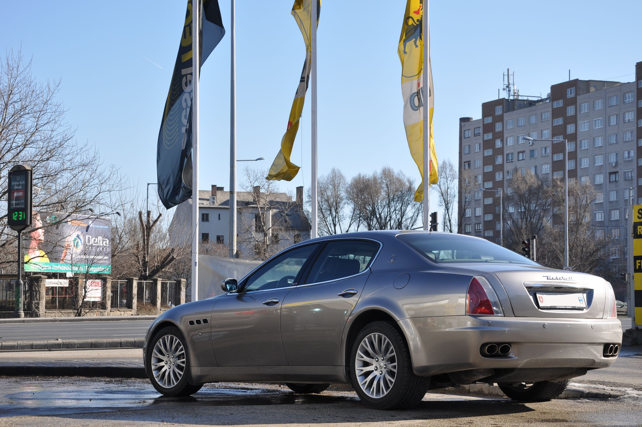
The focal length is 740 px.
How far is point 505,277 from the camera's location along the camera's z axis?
5.47 metres

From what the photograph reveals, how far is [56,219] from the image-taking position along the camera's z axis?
1314 inches

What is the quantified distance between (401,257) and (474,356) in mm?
1072

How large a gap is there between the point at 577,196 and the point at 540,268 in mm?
77458

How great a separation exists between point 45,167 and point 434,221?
1694 cm

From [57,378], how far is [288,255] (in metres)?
3.98

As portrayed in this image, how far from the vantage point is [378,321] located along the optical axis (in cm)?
584

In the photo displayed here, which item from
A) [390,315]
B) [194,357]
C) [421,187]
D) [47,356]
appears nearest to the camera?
[390,315]

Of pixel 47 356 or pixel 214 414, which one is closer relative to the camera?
pixel 214 414

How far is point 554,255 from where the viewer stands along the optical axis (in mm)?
76188

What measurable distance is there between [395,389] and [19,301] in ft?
97.6

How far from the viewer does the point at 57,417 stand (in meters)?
5.56

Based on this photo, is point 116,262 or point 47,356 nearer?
point 47,356

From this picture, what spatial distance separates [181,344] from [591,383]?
438 centimetres

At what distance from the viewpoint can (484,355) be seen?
17.3 ft

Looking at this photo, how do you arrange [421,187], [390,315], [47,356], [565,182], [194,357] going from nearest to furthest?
[390,315]
[194,357]
[47,356]
[421,187]
[565,182]

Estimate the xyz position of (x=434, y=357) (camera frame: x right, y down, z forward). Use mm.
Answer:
(836, 1056, 5414)

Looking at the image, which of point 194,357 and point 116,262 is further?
point 116,262

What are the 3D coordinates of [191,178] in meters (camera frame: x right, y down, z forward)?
(-2.66, -0.71, 15.20)

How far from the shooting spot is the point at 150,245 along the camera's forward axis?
177 ft

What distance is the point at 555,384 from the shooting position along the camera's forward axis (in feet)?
21.0

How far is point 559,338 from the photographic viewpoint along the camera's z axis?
17.8 feet

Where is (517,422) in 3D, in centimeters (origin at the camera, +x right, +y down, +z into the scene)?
(143, 151, 534)
